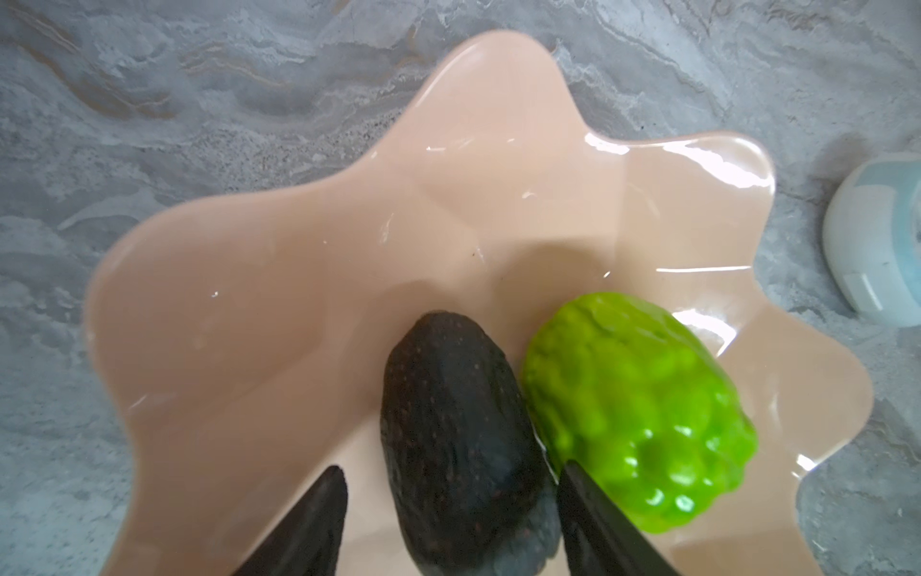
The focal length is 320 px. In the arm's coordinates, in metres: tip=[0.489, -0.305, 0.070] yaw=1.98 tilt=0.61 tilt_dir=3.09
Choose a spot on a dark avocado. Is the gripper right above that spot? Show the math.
Dark avocado: at (471, 483)
Going straight down, the gripper lands at: (452, 477)
Offset right in the picture ≈ 0.001 m
Offset up in the picture ≈ 0.004 m
Picture right, in the arm's axes = (cos(yaw), sin(yaw)) = (cos(1.98), sin(1.98)) = (-0.398, 0.917)
Picture up, in the arm's axes = (-sin(yaw), cos(yaw)) = (-0.917, -0.398)
Move = offset right × picture right + offset up × picture up = 0.001 × (-0.398, 0.917) + 0.004 × (-0.917, -0.398) = (-0.004, -0.001) m
Goal = tip + move = (0.489, -0.305) + (-0.004, -0.001) = (0.485, -0.306) m
Distance to move = √((-0.004)² + (-0.001)²) = 0.004 m
Lined up (within 0.02 m)? 0.004 < 0.02, so yes
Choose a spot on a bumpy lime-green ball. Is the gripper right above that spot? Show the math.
Bumpy lime-green ball: at (631, 397)
Going straight down, the gripper lands at: (452, 477)
Offset right in the picture ≈ 0.049 m
Offset up in the picture ≈ 0.022 m
Picture right, in the arm's axes = (cos(yaw), sin(yaw)) = (cos(1.98), sin(1.98)) = (-0.398, 0.917)
Picture up, in the arm's axes = (-sin(yaw), cos(yaw)) = (-0.917, -0.398)
Move = offset right × picture right + offset up × picture up = 0.049 × (-0.398, 0.917) + 0.022 × (-0.917, -0.398) = (-0.040, 0.036) m
Goal = tip + move = (0.489, -0.305) + (-0.040, 0.036) = (0.449, -0.269) m
Distance to move = √((-0.040)² + 0.036²) = 0.054 m
Lined up (within 0.02 m)? 0.054 ≥ 0.02, so no
